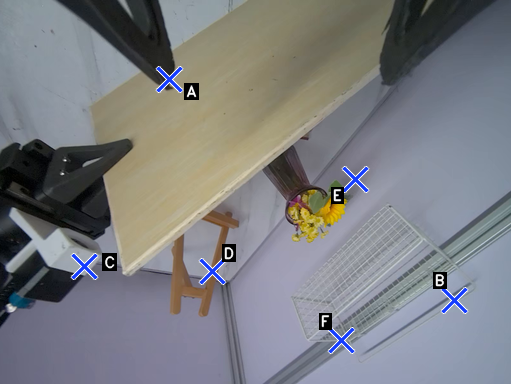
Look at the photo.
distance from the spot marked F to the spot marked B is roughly 24 cm
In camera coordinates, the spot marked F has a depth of 47 cm.
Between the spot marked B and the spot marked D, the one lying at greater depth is the spot marked D.
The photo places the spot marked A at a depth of 10 cm.
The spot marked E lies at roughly 60 cm from the camera.
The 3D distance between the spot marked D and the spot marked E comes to 46 cm.
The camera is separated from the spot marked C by 20 cm.
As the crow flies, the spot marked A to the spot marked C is 18 cm.
